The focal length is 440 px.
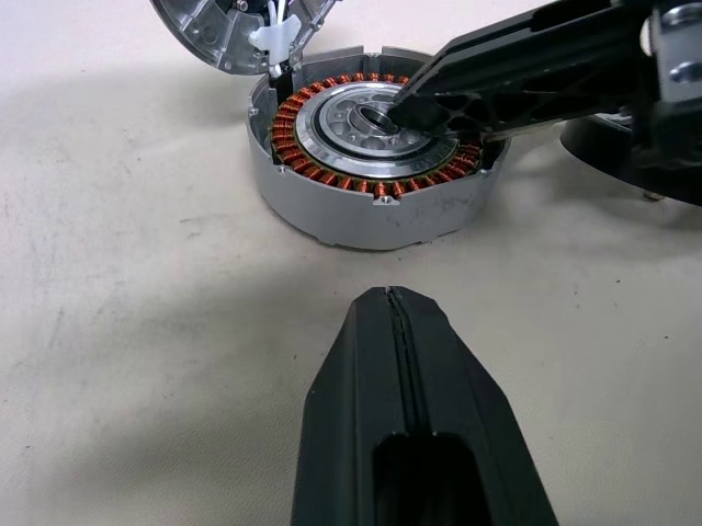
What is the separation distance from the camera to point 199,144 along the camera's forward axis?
7.15 inches

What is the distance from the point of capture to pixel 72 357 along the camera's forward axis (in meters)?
0.121

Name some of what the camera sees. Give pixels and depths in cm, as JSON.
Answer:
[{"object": "spoked rotor", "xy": [598, 147], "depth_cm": 15.4}]

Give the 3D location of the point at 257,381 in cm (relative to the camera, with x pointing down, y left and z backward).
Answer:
(3.3, 2.5, -11.9)

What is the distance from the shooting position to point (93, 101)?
0.646 ft

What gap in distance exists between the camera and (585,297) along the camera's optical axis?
141 millimetres

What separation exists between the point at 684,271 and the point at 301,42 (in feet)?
0.551

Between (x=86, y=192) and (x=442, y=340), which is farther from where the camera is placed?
(x=86, y=192)

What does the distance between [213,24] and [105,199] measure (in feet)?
0.241

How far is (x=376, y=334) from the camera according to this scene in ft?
0.244

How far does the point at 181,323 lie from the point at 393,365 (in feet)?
0.274

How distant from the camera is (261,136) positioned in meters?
0.155

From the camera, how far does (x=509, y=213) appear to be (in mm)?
165

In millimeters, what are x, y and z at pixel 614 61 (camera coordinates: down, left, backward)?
(-50, -66, -108)

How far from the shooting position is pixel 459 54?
5.25 inches

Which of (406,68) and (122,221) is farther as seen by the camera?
(406,68)

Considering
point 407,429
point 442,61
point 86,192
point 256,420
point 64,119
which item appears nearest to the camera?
point 407,429

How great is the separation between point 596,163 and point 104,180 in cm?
18.4
